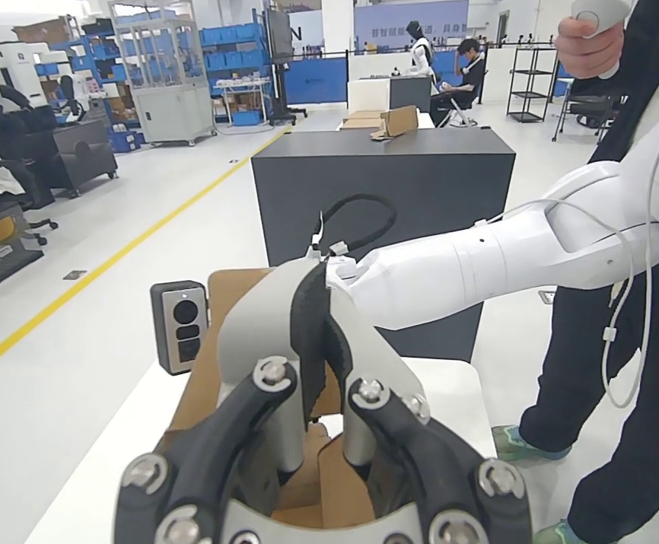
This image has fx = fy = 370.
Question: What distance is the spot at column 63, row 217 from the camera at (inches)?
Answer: 131.8 inches

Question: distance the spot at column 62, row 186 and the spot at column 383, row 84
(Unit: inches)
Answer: 133.5 inches

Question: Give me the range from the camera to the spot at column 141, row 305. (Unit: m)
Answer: 2.031 metres

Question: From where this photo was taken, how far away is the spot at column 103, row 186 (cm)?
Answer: 410.8 centimetres

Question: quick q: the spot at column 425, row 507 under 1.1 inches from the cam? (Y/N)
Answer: N

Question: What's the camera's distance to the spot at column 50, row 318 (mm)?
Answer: 1957 millimetres

